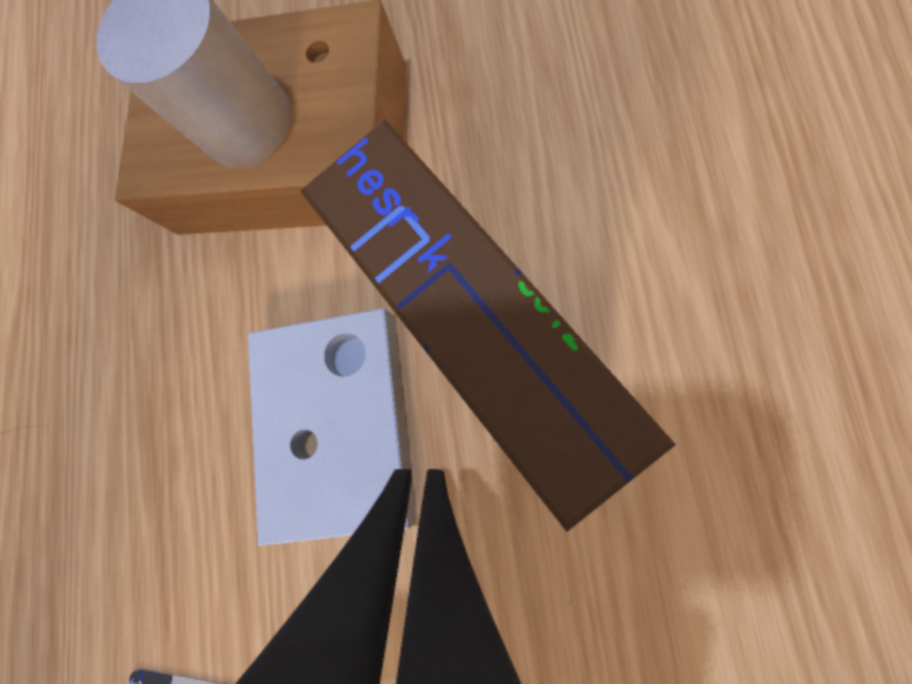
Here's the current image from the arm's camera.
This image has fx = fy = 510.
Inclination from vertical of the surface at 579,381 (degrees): 90 deg
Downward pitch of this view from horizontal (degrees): 75 deg
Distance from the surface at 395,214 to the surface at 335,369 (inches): 4 inches
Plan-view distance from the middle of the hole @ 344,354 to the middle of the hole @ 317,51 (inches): 3 inches
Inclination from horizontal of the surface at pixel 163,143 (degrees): 0 deg
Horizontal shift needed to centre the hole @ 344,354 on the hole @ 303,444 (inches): 1 inch
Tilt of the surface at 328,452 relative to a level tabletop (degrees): 0 deg
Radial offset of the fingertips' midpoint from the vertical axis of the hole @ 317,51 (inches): 5 inches
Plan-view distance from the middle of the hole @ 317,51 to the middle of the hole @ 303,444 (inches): 4 inches
